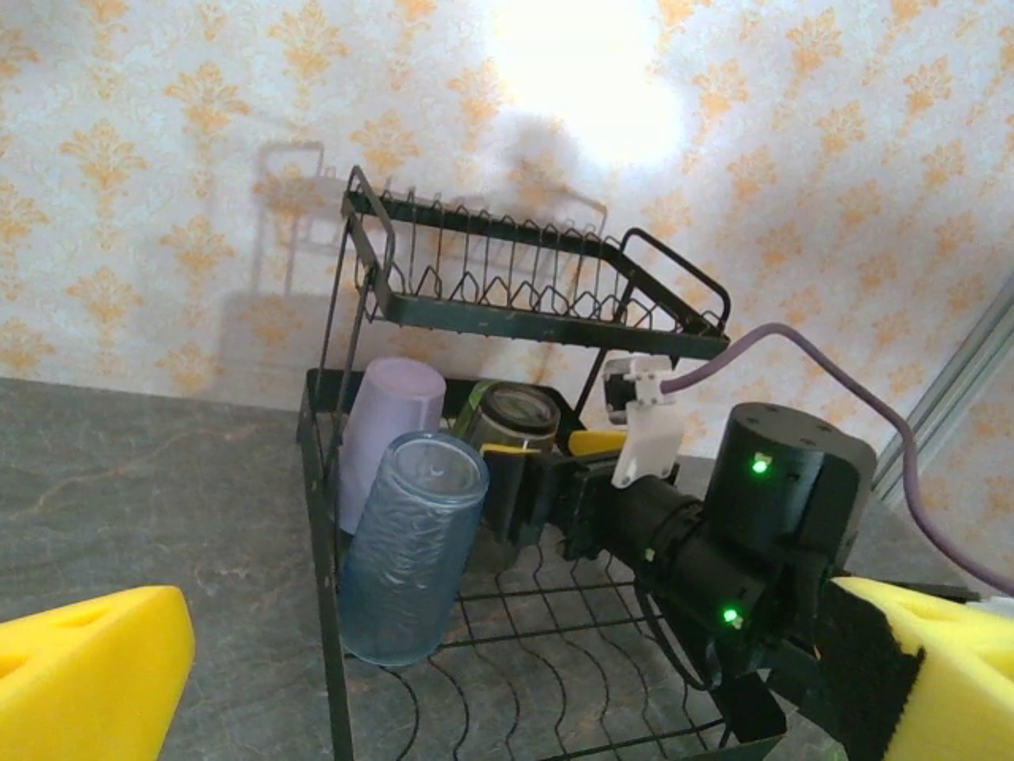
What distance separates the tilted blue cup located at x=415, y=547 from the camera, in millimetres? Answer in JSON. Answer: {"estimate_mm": 374}
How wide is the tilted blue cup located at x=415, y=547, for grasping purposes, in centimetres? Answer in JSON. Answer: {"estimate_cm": 7.1}
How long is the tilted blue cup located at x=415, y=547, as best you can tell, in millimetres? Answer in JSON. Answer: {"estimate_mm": 163}
